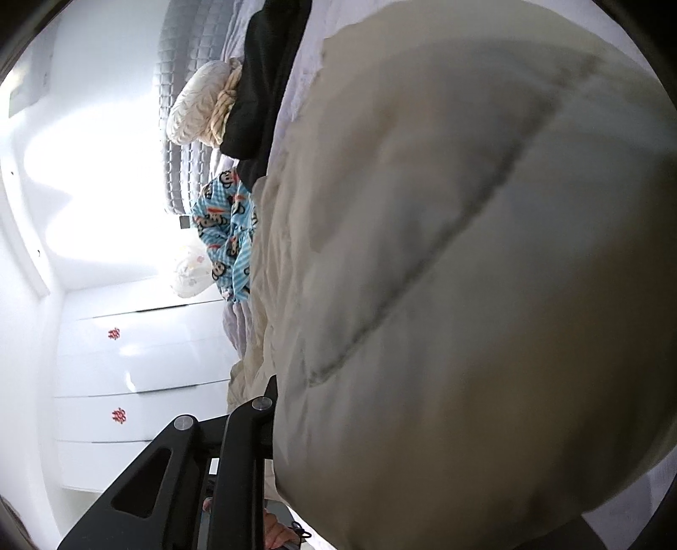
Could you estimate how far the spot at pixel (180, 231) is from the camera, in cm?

192

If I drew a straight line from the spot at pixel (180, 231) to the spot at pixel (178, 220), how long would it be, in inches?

5

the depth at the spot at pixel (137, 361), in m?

1.64

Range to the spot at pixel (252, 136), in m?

0.42

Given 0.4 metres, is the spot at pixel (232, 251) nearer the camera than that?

no

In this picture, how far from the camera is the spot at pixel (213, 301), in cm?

229

